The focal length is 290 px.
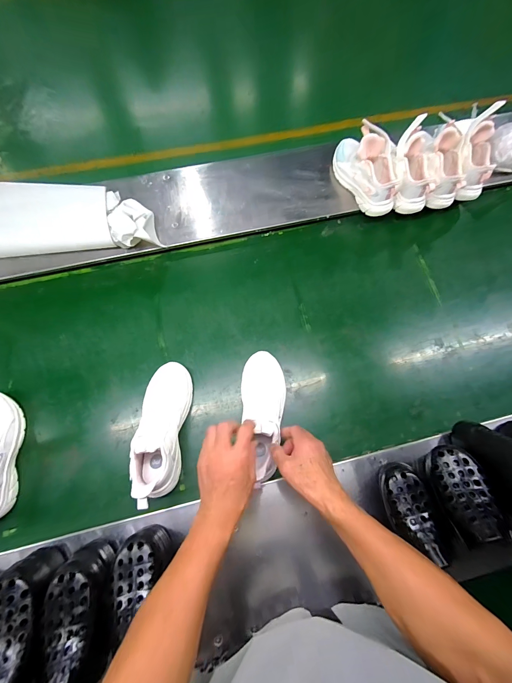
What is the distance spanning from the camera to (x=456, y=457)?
46.4 centimetres

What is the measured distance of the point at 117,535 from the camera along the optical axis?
1.787 ft

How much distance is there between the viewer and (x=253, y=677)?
0.28 metres

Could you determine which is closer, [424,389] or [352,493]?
[352,493]

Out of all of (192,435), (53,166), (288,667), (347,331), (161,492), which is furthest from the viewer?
(53,166)

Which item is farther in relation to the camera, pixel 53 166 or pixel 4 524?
pixel 53 166

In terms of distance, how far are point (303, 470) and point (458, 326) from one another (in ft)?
1.76

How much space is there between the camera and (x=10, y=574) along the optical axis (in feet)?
1.39

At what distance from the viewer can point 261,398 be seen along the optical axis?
579 millimetres

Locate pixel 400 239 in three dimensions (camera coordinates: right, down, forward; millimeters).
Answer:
(394, -278, 789)

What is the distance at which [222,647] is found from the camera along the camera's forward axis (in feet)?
1.60

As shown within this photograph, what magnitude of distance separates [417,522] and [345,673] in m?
0.24

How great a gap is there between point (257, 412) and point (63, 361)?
44.5cm

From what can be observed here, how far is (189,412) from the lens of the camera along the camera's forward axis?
624 millimetres

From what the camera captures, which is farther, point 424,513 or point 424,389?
point 424,389

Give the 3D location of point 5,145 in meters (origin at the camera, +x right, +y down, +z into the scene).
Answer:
(-1.555, -1.216, 1.799)

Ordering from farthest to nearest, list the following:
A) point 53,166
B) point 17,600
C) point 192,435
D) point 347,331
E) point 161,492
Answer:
point 53,166, point 347,331, point 192,435, point 161,492, point 17,600

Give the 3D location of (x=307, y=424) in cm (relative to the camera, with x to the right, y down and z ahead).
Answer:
(11.1, 17.8, 62.1)

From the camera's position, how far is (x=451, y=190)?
737 mm

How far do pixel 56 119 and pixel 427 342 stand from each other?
2.52 meters

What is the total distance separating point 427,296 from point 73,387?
85.7cm

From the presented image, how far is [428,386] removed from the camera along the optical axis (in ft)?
2.15

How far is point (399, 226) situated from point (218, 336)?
586 mm
